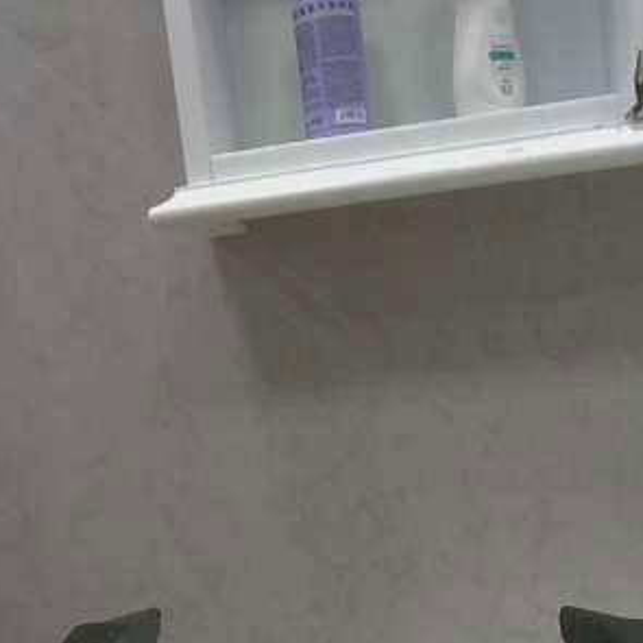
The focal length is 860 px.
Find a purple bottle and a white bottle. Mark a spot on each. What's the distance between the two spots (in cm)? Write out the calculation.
Purple bottle: at (325, 11), depth ≈ 55.9 cm
White bottle: at (491, 77), depth ≈ 56.2 cm
Offset in the image plane ≈ 11.7 cm
Depth offset = 56.2 - 55.9 = 0.3 cm
Distance = √(offset in the image plane² + depth offset²) = √(11.7² + 0.3²) = 11.7 cm
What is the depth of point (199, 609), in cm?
69.8
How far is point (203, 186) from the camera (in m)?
0.549
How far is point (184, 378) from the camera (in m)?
0.655
